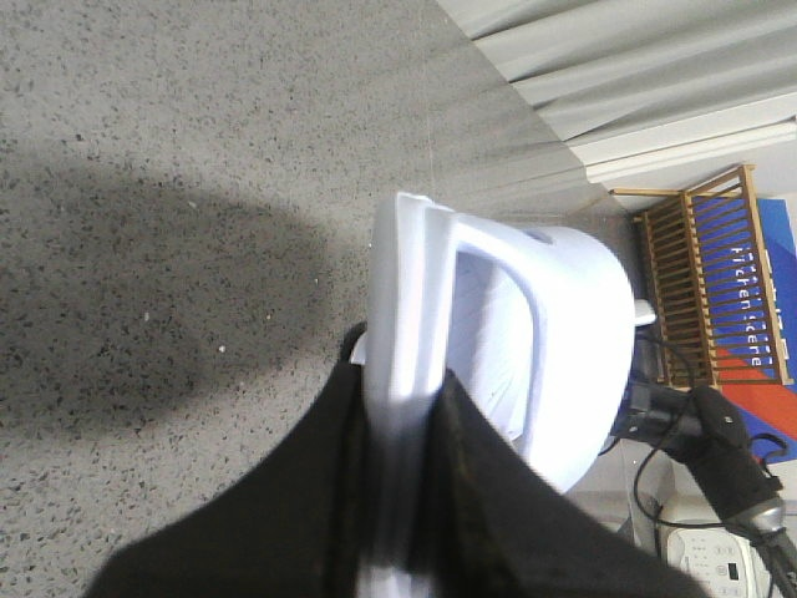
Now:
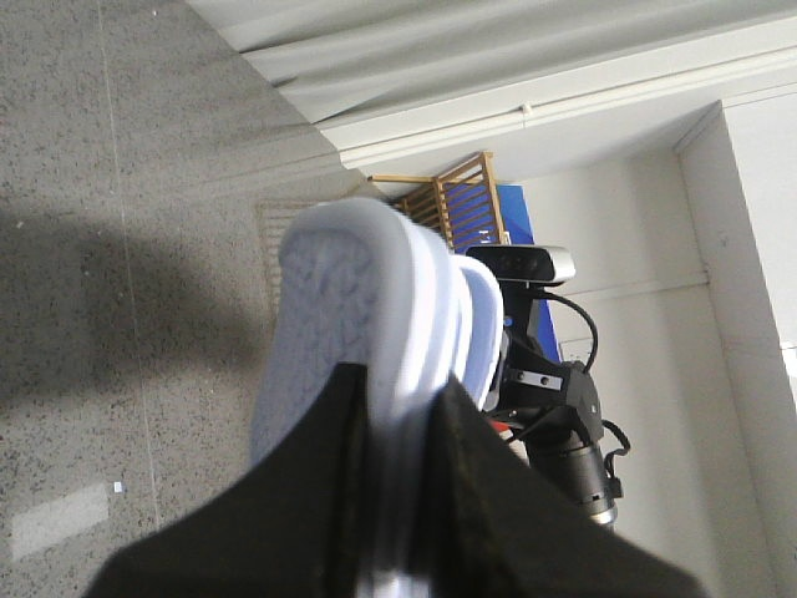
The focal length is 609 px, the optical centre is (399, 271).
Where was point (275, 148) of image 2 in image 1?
[533, 166]
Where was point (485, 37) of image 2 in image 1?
[757, 51]
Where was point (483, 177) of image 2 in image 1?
[742, 191]
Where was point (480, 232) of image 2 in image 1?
[732, 249]
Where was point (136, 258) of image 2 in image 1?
hidden
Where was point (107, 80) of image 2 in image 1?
[424, 118]
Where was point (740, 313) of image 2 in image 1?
out of view
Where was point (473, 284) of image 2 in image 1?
moved
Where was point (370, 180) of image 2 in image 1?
[611, 193]
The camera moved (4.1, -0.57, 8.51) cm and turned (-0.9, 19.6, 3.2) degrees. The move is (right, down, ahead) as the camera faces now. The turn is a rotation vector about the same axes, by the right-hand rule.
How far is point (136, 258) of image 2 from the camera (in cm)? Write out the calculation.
In image 1: hidden, so can't triangulate
Depth ≈ 45.7 cm
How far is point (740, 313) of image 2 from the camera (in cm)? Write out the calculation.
In image 1: out of view, so can't triangulate
Depth ≈ 140.4 cm
